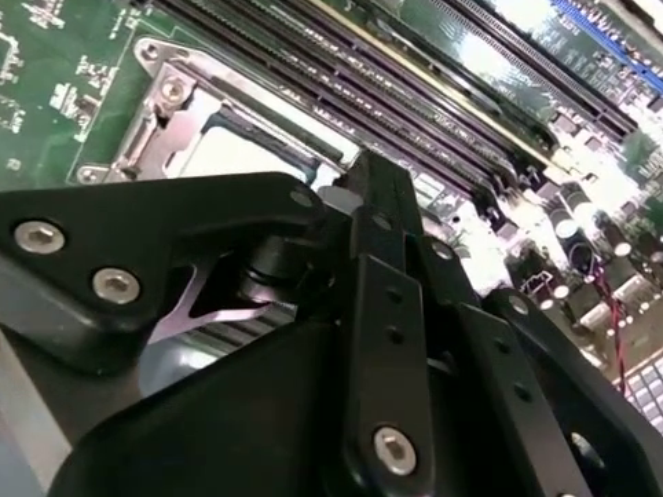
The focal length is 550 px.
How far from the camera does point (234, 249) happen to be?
0.107m

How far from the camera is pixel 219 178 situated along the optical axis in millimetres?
108

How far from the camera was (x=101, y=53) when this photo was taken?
0.175 meters

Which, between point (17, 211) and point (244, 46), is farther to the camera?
point (244, 46)

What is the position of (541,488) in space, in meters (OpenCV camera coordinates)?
(0.026, 0.030, 0.069)

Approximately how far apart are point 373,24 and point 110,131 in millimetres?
103

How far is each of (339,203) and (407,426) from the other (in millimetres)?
71

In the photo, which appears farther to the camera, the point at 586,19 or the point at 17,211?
the point at 586,19

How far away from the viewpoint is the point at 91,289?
0.072 m

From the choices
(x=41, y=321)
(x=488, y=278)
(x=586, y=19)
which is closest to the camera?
(x=41, y=321)

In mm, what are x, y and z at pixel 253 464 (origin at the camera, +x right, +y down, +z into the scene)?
(-9, 25, 65)

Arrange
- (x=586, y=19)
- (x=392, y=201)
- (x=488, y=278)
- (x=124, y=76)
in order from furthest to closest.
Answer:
(x=488, y=278) → (x=124, y=76) → (x=586, y=19) → (x=392, y=201)

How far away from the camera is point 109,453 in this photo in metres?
0.059

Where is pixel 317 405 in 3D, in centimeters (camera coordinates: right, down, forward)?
(-0.2, 2.2, 7.7)

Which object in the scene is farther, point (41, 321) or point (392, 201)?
point (392, 201)

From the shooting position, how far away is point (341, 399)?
72 millimetres

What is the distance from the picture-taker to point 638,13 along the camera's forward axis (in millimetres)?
101

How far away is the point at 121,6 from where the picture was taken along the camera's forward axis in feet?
0.543

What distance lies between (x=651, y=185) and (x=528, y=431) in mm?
166

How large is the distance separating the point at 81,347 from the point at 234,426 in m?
0.023

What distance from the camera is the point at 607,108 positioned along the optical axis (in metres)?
0.175

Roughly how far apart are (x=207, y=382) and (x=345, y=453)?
21 millimetres

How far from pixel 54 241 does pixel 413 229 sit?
0.080 meters
